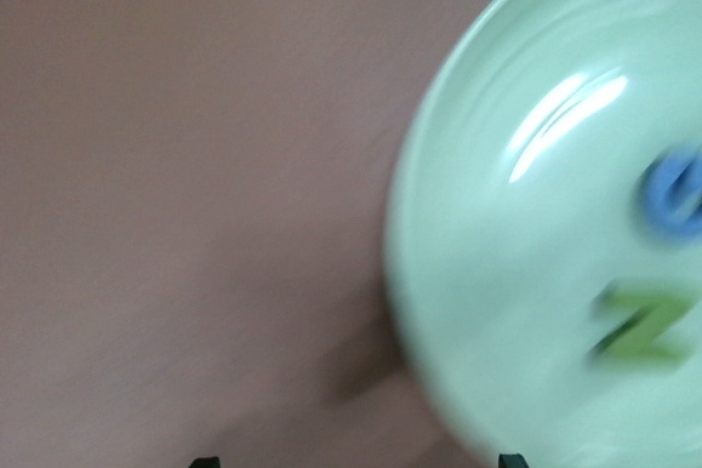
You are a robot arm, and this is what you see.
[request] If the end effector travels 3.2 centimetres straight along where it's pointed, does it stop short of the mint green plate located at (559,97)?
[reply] No.
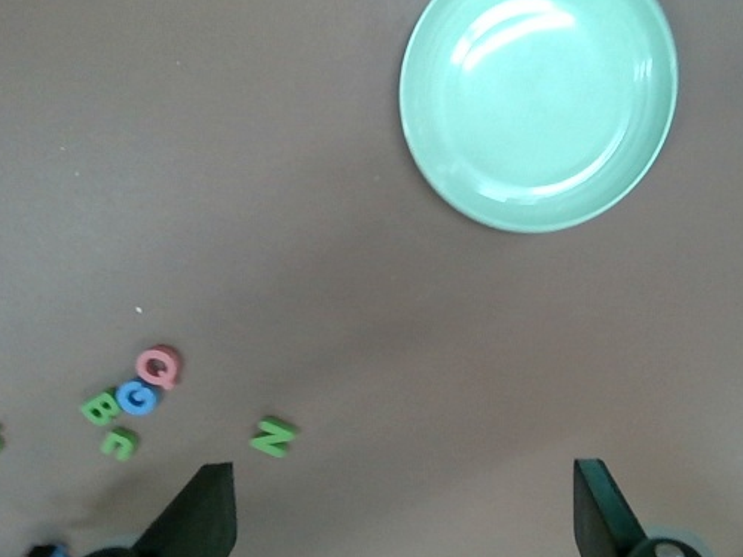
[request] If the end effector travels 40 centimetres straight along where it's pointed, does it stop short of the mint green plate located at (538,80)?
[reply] No.
